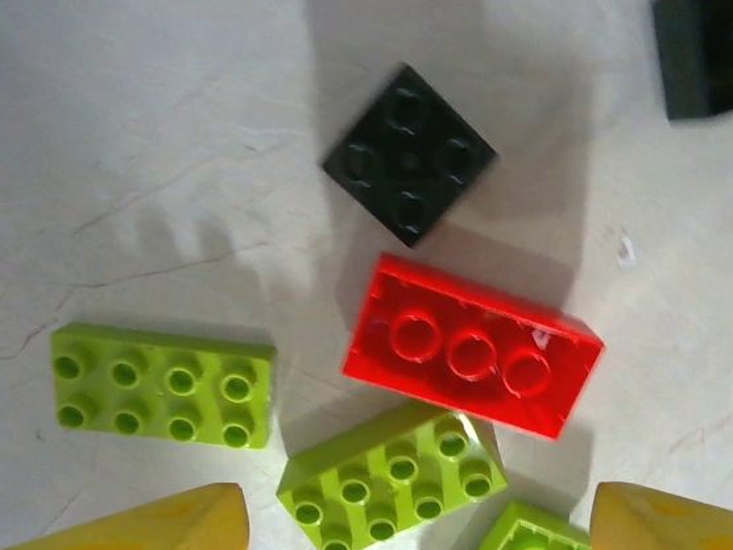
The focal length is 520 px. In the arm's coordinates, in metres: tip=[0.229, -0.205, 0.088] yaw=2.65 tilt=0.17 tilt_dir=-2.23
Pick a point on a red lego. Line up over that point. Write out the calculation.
Red lego: at (440, 339)
Going straight down, the gripper lands at: (411, 395)
Gap right in the picture ≈ 0.009 m
Gap up in the picture ≈ 0.014 m
Picture right, in the arm's axes = (cos(yaw), sin(yaw)) = (cos(2.65), sin(2.65)) = (-0.882, 0.472)
Picture up, in the arm's axes = (-sin(yaw), cos(yaw)) = (-0.472, -0.882)
Move = gap right × picture right + gap up × picture up = 0.009 × (-0.882, 0.472) + 0.014 × (-0.472, -0.882) = (-0.015, -0.008) m
New position = tip + move = (0.229, -0.205) + (-0.015, -0.008) = (0.214, -0.213) m
Distance to move = √((-0.015)² + (-0.008)²) = 0.017 m
Lined up to begin with (within 0.02 m)? 0.017 < 0.02, so yes
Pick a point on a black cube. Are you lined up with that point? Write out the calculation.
Black cube: at (411, 156)
Going straight down, the gripper lands at: (411, 395)
Gap right in the picture ≈ 0.001 m
Gap up in the picture ≈ 0.062 m
Picture right, in the arm's axes = (cos(yaw), sin(yaw)) = (cos(2.65), sin(2.65)) = (-0.882, 0.472)
Picture up, in the arm's axes = (-sin(yaw), cos(yaw)) = (-0.472, -0.882)
Move = gap right × picture right + gap up × picture up = 0.001 × (-0.882, 0.472) + 0.062 × (-0.472, -0.882) = (-0.030, -0.054) m
New position = tip + move = (0.229, -0.205) + (-0.030, -0.054) = (0.199, -0.259) m
Distance to move = √((-0.030)² + (-0.054)²) = 0.062 m
Lined up (within 0.02 m)? 0.062 ≥ 0.02, so no
